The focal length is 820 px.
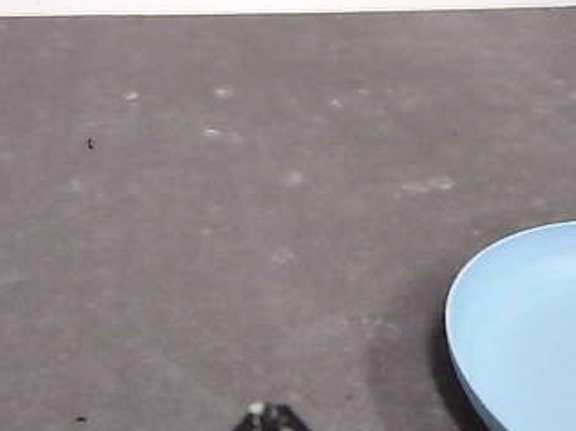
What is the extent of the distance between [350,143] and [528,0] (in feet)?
1.261

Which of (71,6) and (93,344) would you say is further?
(71,6)

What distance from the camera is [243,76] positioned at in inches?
24.40

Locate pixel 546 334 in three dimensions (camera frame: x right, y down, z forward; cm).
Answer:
(10.9, 5.0, 34.7)

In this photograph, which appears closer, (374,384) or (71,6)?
(374,384)

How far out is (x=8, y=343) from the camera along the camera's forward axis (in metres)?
0.329

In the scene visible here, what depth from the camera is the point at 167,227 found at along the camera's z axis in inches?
16.52

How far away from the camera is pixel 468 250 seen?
415mm

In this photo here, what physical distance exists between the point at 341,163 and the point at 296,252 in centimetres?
10.9

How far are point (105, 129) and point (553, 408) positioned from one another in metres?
0.330

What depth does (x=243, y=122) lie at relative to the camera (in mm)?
546

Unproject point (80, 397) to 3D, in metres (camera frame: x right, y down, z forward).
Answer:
(-0.078, 0.068, 0.303)

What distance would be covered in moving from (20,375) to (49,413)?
2.6 cm

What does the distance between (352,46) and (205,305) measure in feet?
1.284

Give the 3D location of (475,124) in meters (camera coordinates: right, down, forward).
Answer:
(0.126, -0.061, 0.562)

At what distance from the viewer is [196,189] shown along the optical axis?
45.8 centimetres

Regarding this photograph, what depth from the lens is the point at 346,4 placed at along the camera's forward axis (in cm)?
78.1

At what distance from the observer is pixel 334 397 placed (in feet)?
1.024

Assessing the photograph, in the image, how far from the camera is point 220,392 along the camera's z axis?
1.017 feet

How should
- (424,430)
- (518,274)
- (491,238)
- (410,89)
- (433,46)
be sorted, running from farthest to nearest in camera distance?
(433,46), (410,89), (491,238), (518,274), (424,430)

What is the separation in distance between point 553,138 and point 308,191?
0.606 feet

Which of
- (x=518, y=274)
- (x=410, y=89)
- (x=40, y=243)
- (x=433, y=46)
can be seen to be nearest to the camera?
(x=518, y=274)

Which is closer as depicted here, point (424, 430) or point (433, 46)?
point (424, 430)
